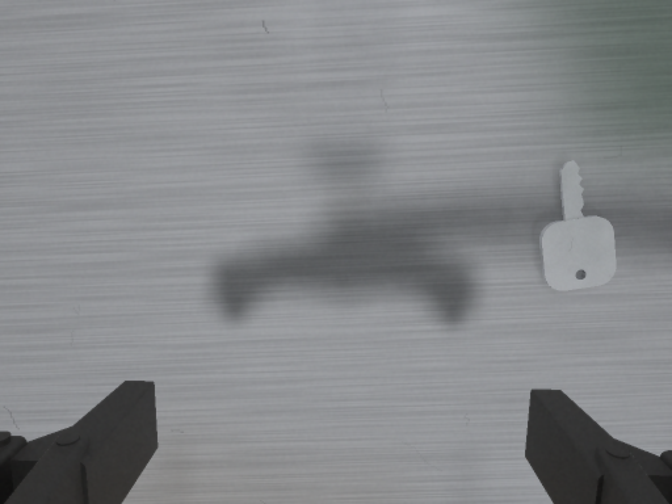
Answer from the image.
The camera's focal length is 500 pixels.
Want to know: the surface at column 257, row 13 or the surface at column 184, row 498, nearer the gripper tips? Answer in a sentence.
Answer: Out of the surface at column 257, row 13 and the surface at column 184, row 498, the TCP is closer to the surface at column 184, row 498.
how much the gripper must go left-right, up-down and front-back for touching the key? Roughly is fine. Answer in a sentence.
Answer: Your fingertips get to the key if you move the hand 0.09 meters to the right, 0.04 meters up and 0.06 meters forward.
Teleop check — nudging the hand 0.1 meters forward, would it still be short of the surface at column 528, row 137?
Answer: no
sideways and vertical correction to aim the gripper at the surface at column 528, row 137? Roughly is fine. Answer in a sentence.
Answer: In the wrist camera view, aligning the jaws with the surface at column 528, row 137 takes a move of 0.07 meters to the right and 0.08 meters up.
